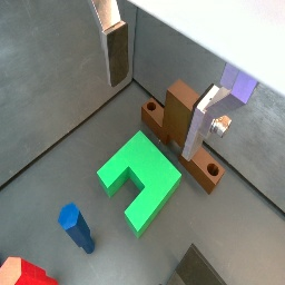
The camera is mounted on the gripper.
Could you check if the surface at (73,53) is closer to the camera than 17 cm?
no

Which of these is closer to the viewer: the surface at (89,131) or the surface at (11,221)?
the surface at (11,221)

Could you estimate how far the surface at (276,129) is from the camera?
28.5 cm

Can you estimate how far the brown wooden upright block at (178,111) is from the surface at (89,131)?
18.9 cm

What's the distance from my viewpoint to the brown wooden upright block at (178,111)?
27.6 cm

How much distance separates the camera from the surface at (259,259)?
25.5 cm

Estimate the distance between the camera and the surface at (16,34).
29.2 cm

